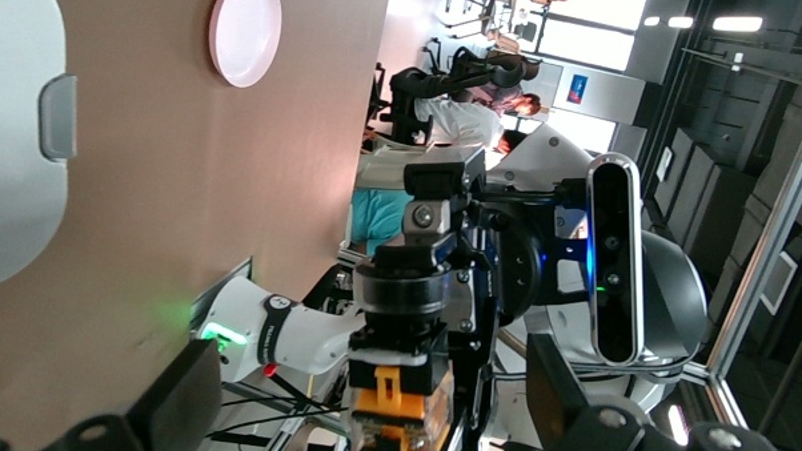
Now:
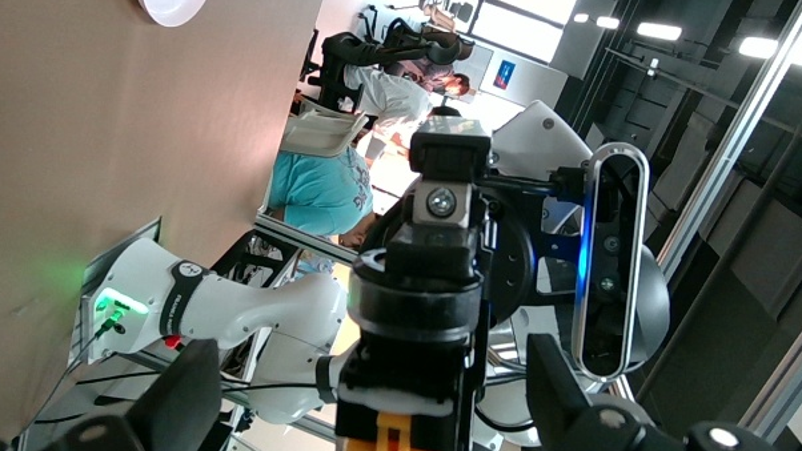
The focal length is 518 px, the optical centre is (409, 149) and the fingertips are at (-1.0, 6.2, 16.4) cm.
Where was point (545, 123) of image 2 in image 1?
[551, 141]
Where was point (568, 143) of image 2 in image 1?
[572, 156]
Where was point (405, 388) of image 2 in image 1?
[392, 348]
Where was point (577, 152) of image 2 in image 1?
[580, 164]
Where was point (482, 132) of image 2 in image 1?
[460, 158]
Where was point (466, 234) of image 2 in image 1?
[441, 238]
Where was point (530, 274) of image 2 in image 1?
[539, 274]
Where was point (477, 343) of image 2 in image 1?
[484, 332]
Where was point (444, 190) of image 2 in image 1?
[425, 207]
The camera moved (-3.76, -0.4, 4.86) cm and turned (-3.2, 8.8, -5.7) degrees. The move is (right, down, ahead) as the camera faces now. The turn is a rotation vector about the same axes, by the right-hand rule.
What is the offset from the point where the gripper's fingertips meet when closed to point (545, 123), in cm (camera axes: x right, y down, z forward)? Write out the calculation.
Same point in image 1: (551, 141)
Lens distortion: small
Corrected for the turn = (551, 141) rotated by (3.2, -8.8, 5.7) degrees = (470, 123)
Parallax in x = 470 - 545 = -75 px
Pixels from centre = 470 - 409 = 61 px
Depth = (focal length * move right - pixels from centre * move ahead) / parallax = (518 * (-3.76) - 61 * 4.86) / (-75) = (-1947.68 - 296.46) / (-75) = -2244.14 / (-75) = 29.9 cm
Right of the camera = (x - centre x) * depth / focal length = (545 - 409) * 29.9 / 518 = 7.9 cm
Down from the camera = (y - centre y) * depth / focal length = (123 - 149) * 29.9 / 518 = -1.5 cm
From the fingertips = (right, down, depth) - fingertips = (7.9, -1.5, 29.9) - (-1.0, 6.2, 16.4) = (8.9, -7.7, 13.5) cm
Between the fingers? no
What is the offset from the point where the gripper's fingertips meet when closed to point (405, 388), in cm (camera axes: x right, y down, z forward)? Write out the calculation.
Same point in image 1: (392, 348)
Lens distortion: small
Corrected for the turn = (392, 348) rotated by (3.2, -8.8, 5.7) degrees = (294, 312)
Parallax in x = 294 - 405 = -111 px
Pixels from centre = 294 - 409 = -115 px
Depth = (focal length * move right - pixels from centre * move ahead) / parallax = (518 * (-3.76) - (-115) * 4.86) / (-111) = (-1947.68 - (-558.9)) / (-111) = -1388.78 / (-111) = 12.5 cm
Right of the camera = (x - centre x) * depth / focal length = (405 - 409) * 12.5 / 518 = -0.1 cm
Down from the camera = (y - centre y) * depth / focal length = (388 - 149) * 12.5 / 518 = 5.8 cm
From the fingertips = (right, down, depth) - fingertips = (-0.1, 5.8, 12.5) - (-1.0, 6.2, 16.4) = (0.9, -0.4, -3.9) cm
Between the fingers? maybe
